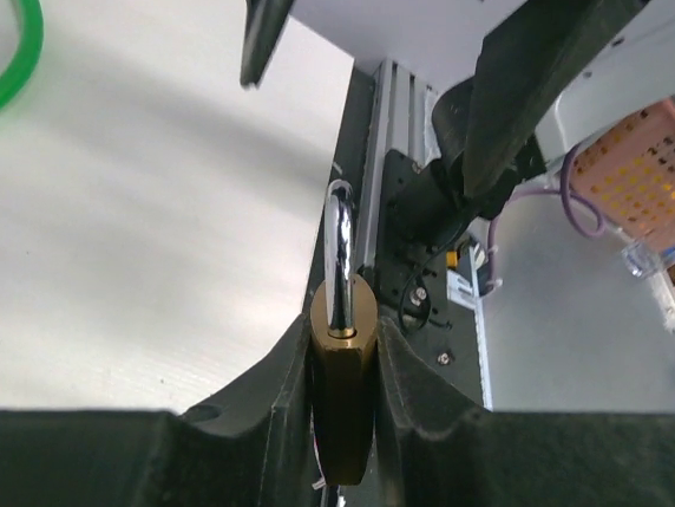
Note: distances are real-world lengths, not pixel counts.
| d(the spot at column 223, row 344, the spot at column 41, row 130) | 6.9 in |
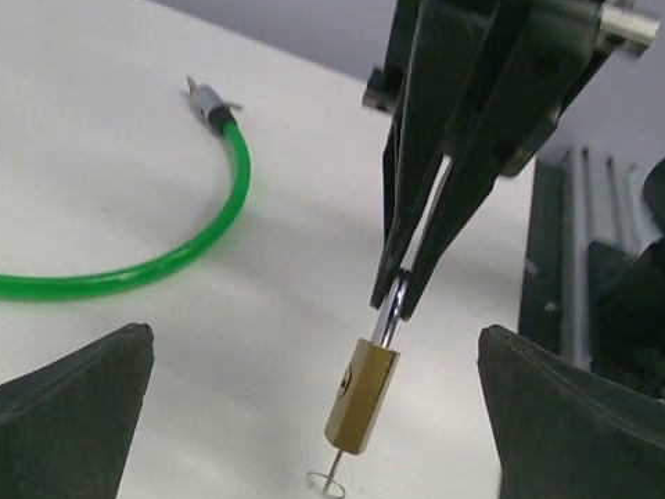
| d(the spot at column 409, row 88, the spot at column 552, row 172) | 19.6 in |
